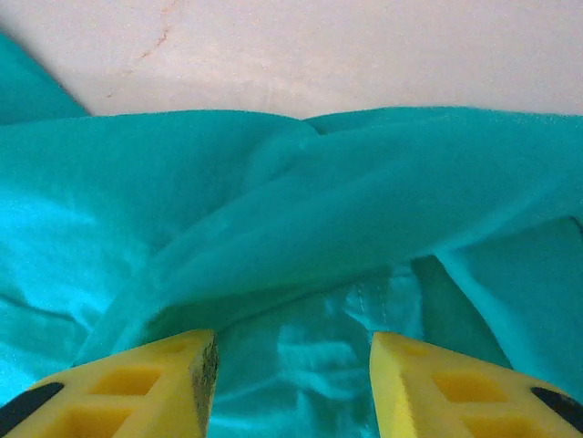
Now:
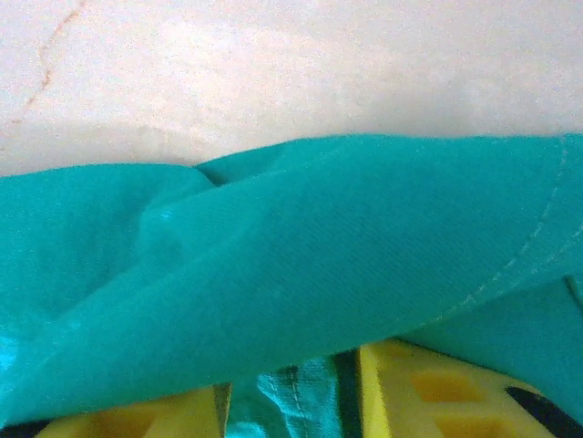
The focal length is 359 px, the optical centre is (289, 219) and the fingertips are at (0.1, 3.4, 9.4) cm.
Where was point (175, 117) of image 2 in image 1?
[278, 74]
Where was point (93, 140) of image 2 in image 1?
[200, 91]
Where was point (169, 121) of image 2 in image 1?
[273, 78]
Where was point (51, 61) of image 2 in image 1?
[170, 21]
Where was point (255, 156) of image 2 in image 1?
[358, 116]
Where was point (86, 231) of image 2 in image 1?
[211, 161]
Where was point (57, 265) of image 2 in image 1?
[187, 186]
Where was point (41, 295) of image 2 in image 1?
[173, 209]
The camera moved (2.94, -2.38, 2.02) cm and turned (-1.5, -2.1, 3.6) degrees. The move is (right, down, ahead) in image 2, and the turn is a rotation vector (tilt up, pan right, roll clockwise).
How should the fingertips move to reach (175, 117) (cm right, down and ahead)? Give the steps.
Match in image 1: (278, 74)
Lens distortion: small
Without the rotation = (278, 74) rotated by (1.5, 2.1, -3.6) degrees = (282, 64)
Parallax in x = 282 − 175 = 107 px
Pixels from centre = 282 − 289 = -7 px
Depth = (focal length × move right − pixels from centre × move ahead) ÷ parallax = (359 × 2.94 − (-7) × 2.02) ÷ 107 = (1055.46 − (-14.14)) ÷ 107 = 1069.6 ÷ 107 = 10.0 cm
Right of the camera = (x − centre x) × depth ÷ focal length = (175 − 289) × 10.0 ÷ 359 = -3.2 cm
Down from the camera = (y − centre y) × depth ÷ focal length = (117 − 219) × 10.0 ÷ 359 = -2.8 cm
Offset = (right, down, depth) − fingertips = (-3.2, -2.8, 10.0) − (0.1, 3.4, 9.4) = (-3.3, -6.2, 0.6) cm
Would closing now pinch that exact spot? no
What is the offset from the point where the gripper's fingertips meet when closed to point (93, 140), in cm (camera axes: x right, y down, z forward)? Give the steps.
Match in image 1: (200, 91)
Lens distortion: small
Without the rotation = (200, 91) rotated by (1.5, 2.1, -3.6) degrees = (205, 87)
Parallax in x = 205 − 93 = 112 px
Pixels from centre = 205 − 289 = -84 px
Depth = (focal length × move right − pixels from centre × move ahead) ÷ parallax = (359 × 2.94 − (-84) × 2.02) ÷ 112 = (1055.46 − (-169.68)) ÷ 112 = 1225.14 ÷ 112 = 10.9 cm
Right of the camera = (x − centre x) × depth ÷ focal length = (93 − 289) × 10.9 ÷ 359 = -6.0 cm
Down from the camera = (y − centre y) × depth ÷ focal length = (140 − 219) × 10.9 ÷ 359 = -2.4 cm
Offset = (right, down, depth) − fingertips = (-6.0, -2.4, 10.9) − (0.1, 3.4, 9.4) = (-6.1, -5.8, 1.5) cm
Would closing now pinch that exact spot? no
